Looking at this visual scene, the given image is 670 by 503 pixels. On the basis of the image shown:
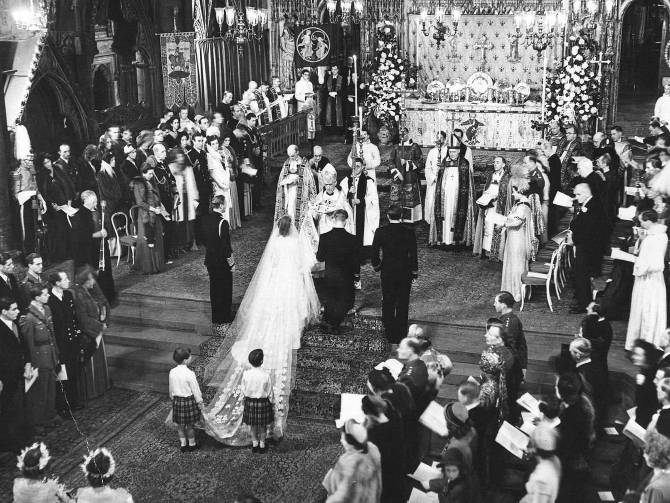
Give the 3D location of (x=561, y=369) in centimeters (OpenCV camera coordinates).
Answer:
(193, 100, 739)

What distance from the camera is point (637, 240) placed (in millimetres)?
9183

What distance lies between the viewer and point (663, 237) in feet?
28.9

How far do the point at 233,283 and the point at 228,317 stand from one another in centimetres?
126

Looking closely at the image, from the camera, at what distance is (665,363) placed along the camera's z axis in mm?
7179

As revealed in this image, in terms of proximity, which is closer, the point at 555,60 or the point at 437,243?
the point at 437,243

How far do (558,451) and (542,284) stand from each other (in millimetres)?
5232

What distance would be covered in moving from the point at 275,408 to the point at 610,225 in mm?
5449

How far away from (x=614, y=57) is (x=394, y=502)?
15218mm

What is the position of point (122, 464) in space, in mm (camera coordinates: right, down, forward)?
(-2074, 2074, 8495)

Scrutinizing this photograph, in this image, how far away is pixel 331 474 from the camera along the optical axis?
606 cm

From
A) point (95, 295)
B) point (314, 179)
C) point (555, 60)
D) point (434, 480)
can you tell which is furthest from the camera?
point (555, 60)

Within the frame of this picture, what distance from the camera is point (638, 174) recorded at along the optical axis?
13723 mm

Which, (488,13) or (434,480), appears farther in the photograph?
(488,13)

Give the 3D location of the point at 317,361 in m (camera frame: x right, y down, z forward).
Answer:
(-0.20, 1.28, 10.07)

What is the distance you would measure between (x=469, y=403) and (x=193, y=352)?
470cm

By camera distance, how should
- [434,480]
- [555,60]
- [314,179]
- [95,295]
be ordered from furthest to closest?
[555,60], [314,179], [95,295], [434,480]

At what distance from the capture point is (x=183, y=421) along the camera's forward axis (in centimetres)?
854

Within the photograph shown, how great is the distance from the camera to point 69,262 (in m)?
10.5

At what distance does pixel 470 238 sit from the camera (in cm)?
1336

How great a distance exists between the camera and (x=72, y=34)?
15448 millimetres

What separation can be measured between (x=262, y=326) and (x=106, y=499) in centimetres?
381
